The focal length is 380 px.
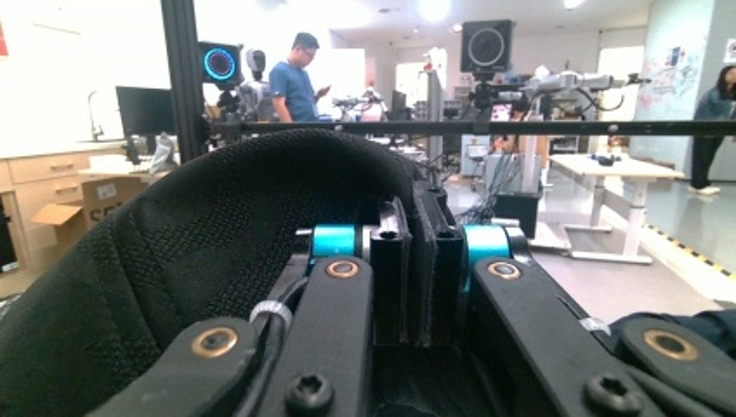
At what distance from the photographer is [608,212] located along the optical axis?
10.858 feet

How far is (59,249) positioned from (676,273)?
13.029 feet

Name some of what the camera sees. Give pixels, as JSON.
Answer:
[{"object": "cap", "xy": [172, 278]}]

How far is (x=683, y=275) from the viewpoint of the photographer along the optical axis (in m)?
2.469

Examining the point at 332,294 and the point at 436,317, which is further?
the point at 436,317

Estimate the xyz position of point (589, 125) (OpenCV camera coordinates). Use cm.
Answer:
(60.5, -22.6, 102.4)

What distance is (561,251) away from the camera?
283.2cm

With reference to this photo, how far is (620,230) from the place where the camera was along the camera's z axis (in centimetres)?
313.5

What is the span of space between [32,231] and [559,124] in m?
2.845

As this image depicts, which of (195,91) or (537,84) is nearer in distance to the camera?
(195,91)

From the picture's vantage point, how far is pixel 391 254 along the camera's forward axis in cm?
8.7

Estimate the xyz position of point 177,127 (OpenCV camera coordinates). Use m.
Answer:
(-0.682, -0.290, 1.344)

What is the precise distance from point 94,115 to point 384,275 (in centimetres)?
398.0

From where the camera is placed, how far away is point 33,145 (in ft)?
8.110

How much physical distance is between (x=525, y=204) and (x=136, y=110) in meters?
2.932

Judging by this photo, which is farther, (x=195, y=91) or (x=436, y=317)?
(x=195, y=91)

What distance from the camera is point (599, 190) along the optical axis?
10.518 feet

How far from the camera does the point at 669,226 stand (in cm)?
346.8
